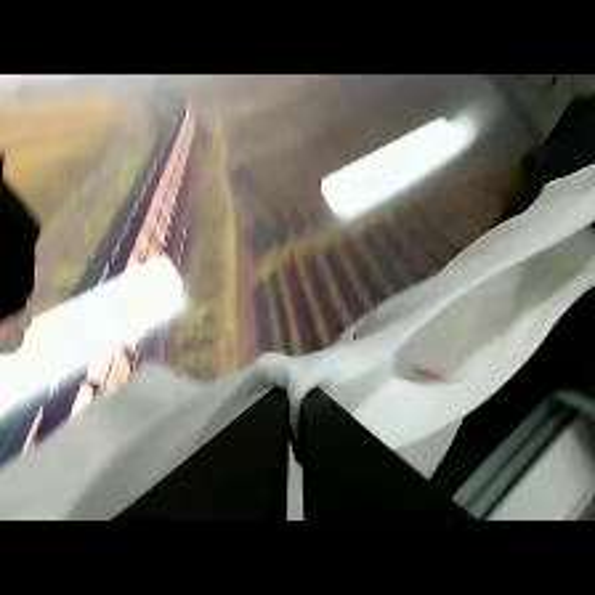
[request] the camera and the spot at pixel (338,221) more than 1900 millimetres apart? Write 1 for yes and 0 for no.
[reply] 0
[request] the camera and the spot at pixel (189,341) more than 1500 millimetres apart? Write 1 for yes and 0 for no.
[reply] 0
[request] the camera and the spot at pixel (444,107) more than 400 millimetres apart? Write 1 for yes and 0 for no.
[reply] 1
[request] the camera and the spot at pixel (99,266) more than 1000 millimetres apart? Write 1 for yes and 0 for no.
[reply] 0
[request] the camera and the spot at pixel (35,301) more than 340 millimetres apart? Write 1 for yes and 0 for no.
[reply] 1
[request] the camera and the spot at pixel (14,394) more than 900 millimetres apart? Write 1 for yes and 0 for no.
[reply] 0
